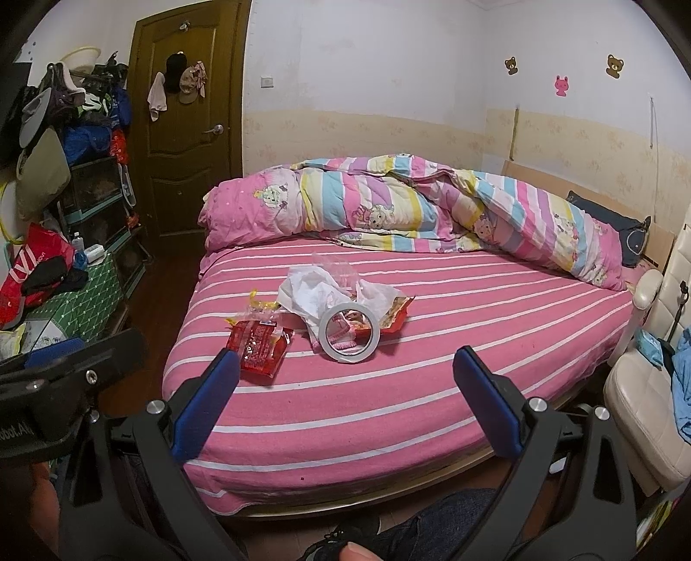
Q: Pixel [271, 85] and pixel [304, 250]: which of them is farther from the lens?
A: Between pixel [271, 85] and pixel [304, 250], the one lying at greater depth is pixel [271, 85].
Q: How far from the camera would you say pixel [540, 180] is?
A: The range from the camera to pixel [540, 180] is 149.9 cm.
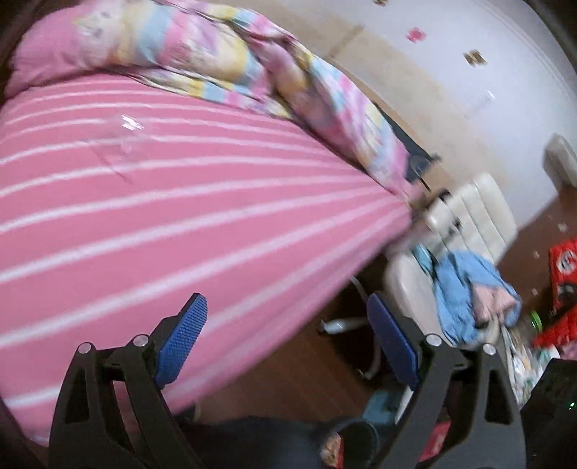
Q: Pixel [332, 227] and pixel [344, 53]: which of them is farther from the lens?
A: Between pixel [332, 227] and pixel [344, 53], the one lying at greater depth is pixel [344, 53].
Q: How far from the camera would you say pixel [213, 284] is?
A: The range from the camera to pixel [213, 284] is 25.7 cm.
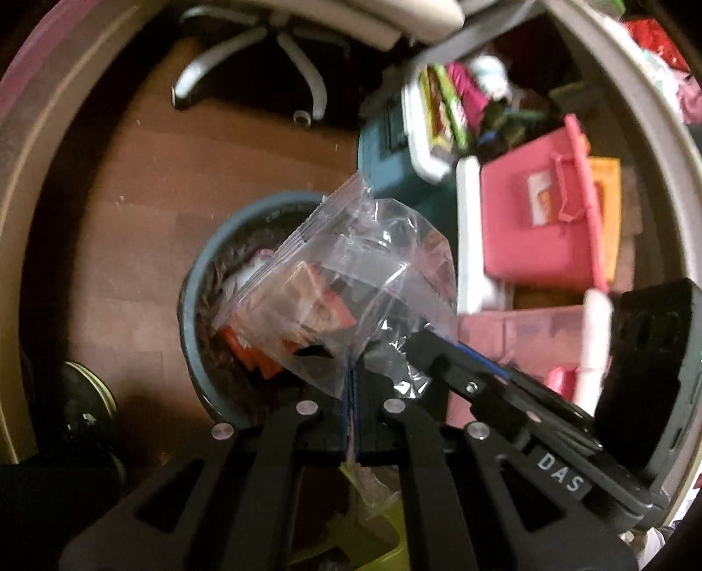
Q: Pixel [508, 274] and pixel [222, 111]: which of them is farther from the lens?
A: Between pixel [508, 274] and pixel [222, 111], the one lying at greater depth is pixel [222, 111].
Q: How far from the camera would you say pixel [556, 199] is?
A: The range from the camera to pixel [556, 199] is 27.5 cm.
